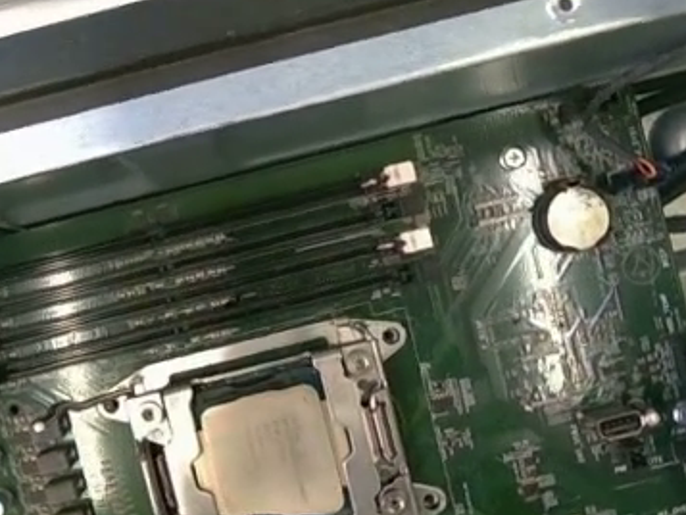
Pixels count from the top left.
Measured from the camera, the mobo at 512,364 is 258 mm away.
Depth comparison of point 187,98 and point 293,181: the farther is point 293,181.
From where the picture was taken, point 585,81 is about 249 mm away.
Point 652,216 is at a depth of 263 mm.
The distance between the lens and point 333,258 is 247 mm.
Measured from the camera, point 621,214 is 262 mm away.
